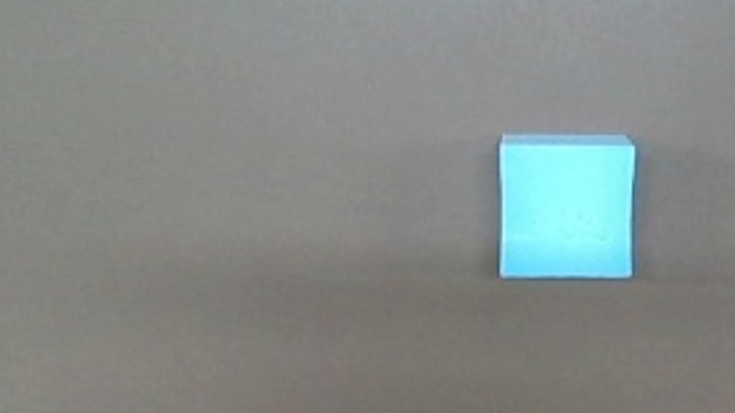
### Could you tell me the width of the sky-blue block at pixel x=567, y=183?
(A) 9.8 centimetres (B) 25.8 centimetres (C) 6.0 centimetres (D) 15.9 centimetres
C

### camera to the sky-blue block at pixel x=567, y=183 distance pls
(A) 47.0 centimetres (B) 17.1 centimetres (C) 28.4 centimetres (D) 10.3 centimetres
A

